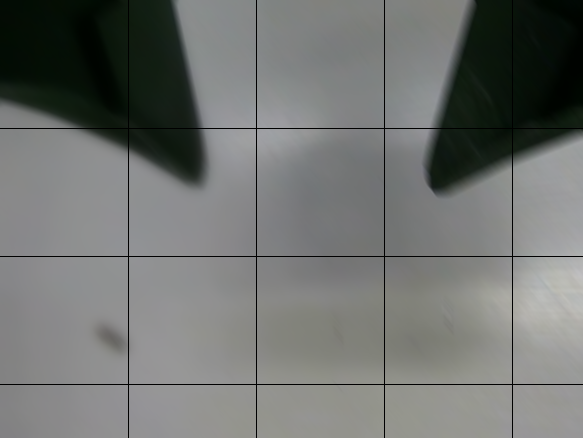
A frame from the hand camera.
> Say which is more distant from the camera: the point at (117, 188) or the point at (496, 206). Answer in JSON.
{"estimate": "point at (117, 188)"}
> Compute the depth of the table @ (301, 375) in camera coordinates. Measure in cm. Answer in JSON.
{"estimate_cm": 24.9}
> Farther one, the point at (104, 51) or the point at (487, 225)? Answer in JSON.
{"estimate": "point at (487, 225)"}
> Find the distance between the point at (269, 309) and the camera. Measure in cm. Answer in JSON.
{"estimate_cm": 26.6}
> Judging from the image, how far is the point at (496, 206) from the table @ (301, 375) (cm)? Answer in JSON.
{"estimate_cm": 15.0}
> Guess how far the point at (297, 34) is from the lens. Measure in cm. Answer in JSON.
{"estimate_cm": 30.1}
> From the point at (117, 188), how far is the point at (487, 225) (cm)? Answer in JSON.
{"estimate_cm": 27.3}
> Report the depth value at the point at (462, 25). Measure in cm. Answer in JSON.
{"estimate_cm": 25.6}
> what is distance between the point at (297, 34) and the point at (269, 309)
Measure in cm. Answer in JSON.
{"estimate_cm": 19.6}
